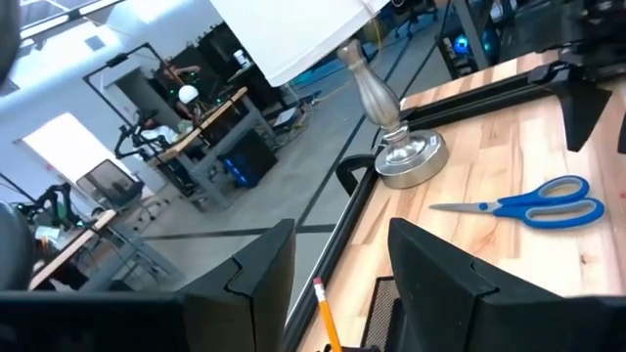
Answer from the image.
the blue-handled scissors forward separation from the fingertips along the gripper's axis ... 9.3 in
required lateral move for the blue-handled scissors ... Right
